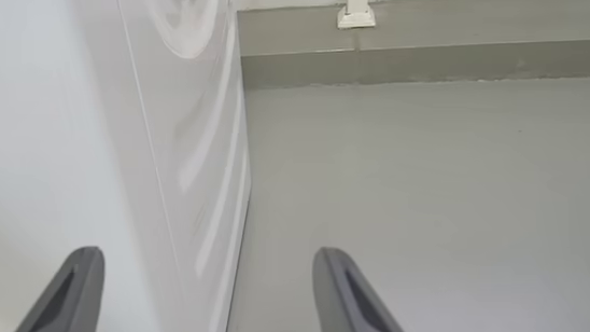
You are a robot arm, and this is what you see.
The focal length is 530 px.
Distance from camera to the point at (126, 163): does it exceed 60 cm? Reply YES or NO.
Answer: NO.
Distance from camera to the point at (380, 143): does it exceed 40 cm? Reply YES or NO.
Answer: YES.
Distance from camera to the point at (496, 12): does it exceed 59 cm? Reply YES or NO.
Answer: YES.
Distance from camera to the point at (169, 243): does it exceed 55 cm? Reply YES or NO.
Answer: NO.
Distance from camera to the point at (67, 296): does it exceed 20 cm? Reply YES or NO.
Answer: NO.
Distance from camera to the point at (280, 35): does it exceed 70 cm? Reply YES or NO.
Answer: YES.
